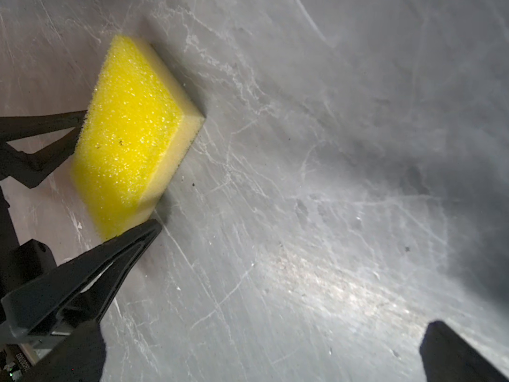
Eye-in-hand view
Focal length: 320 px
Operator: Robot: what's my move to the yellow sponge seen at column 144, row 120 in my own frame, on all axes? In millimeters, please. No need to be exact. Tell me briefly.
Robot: 66 mm left, 25 mm up and 106 mm forward.
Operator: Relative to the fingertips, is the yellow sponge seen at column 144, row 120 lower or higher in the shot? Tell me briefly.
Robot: In the shot, the yellow sponge seen at column 144, row 120 appears higher than the fingertips.
